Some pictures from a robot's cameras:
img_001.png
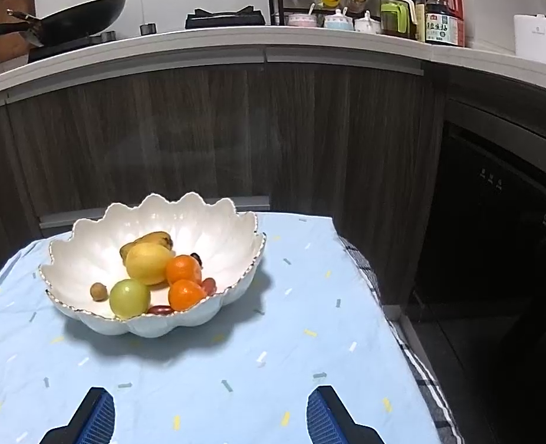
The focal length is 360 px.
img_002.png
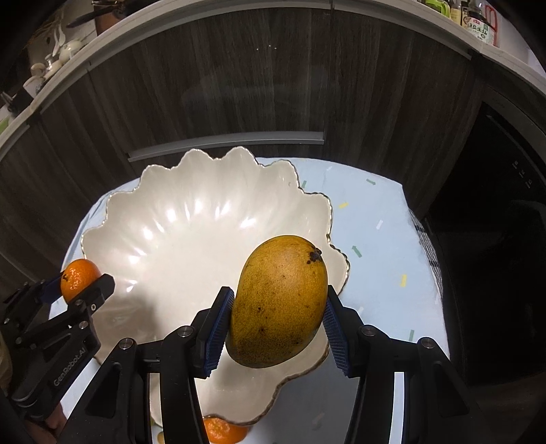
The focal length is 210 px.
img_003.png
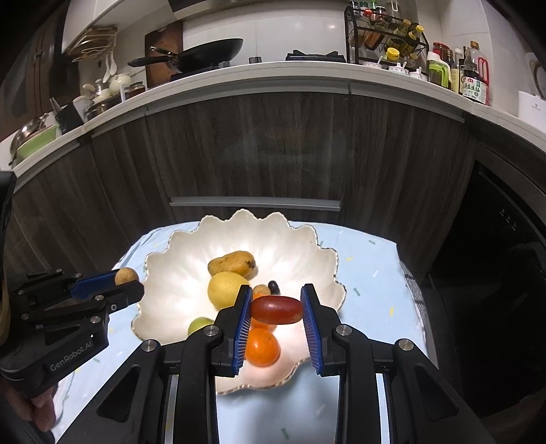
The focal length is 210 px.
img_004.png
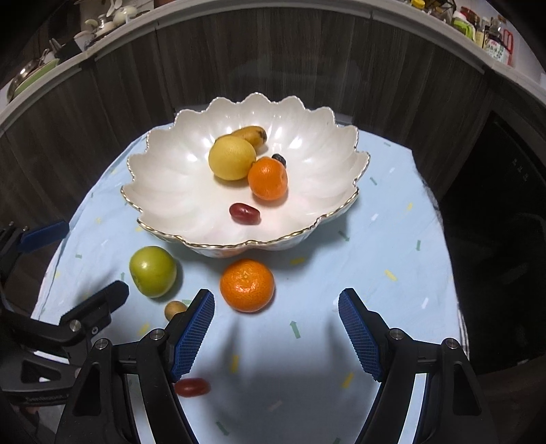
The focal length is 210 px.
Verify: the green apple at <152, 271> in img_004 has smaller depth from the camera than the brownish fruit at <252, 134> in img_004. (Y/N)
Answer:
Y.
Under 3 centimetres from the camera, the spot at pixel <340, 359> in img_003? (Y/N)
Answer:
N.
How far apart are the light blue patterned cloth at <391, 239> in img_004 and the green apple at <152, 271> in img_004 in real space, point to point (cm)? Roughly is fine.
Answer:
25
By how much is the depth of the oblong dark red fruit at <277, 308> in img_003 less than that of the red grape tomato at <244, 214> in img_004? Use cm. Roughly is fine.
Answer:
10
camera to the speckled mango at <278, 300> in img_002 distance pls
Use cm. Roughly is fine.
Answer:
9
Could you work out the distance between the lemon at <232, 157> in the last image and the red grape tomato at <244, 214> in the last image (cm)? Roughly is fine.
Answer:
7
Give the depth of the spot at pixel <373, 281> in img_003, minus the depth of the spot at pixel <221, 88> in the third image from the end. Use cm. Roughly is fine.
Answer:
-6
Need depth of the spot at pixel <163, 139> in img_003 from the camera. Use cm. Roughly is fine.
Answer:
53
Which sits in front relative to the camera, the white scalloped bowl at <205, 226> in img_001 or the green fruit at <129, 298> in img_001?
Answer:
green fruit
